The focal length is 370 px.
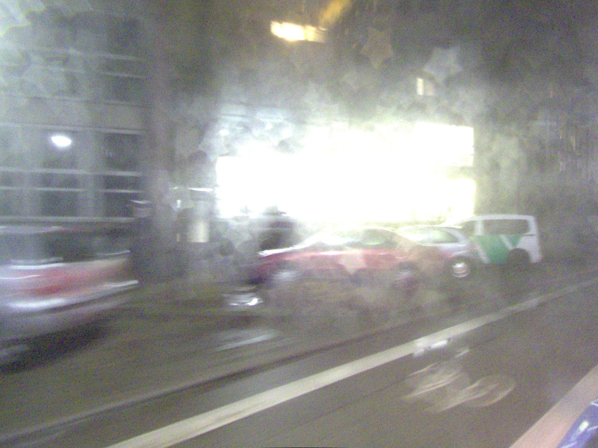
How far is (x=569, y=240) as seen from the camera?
15010 mm

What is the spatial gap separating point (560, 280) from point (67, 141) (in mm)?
16708

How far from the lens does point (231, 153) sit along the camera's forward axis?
55.3 ft

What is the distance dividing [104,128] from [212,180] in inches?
204

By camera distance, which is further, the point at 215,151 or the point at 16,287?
the point at 215,151

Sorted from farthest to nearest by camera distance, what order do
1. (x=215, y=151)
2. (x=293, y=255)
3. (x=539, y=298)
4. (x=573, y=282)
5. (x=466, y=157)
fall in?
1. (x=466, y=157)
2. (x=215, y=151)
3. (x=539, y=298)
4. (x=573, y=282)
5. (x=293, y=255)

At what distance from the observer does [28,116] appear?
11.6m

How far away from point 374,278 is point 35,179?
10.9m

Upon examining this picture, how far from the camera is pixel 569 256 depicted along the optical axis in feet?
45.7

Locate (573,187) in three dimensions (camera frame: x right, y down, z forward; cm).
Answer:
(2407, -309, 3205)

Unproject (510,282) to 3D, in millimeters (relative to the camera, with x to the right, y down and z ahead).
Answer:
(5111, 1366, 8889)

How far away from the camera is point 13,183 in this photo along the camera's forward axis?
38.1ft

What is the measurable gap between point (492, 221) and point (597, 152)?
148 ft

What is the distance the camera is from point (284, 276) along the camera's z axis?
8.13m

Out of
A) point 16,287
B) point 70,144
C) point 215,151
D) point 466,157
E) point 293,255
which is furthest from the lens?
point 466,157

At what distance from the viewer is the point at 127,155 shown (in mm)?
16291

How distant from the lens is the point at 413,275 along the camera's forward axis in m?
7.95

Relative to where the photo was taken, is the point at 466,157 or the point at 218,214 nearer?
the point at 218,214

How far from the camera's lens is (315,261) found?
807 centimetres

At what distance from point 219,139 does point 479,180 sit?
61.3 ft

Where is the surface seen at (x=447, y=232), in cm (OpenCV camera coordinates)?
(407, 22, 1008)

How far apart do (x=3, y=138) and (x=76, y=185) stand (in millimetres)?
4126

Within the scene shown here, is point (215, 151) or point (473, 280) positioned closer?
point (473, 280)
